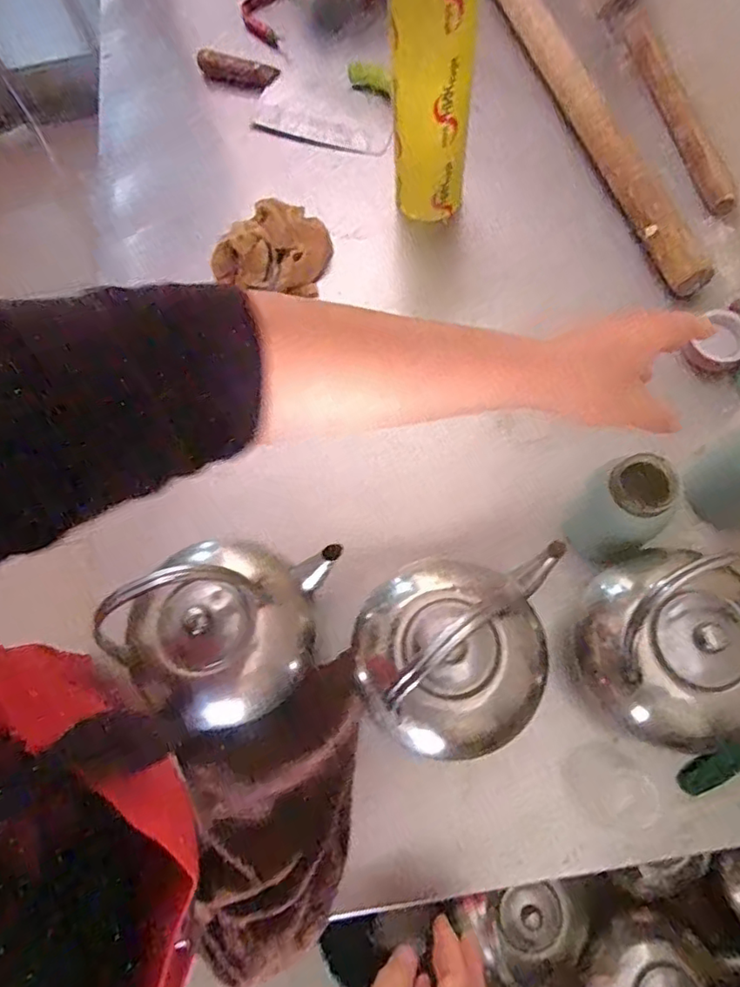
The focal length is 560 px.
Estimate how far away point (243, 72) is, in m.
0.747
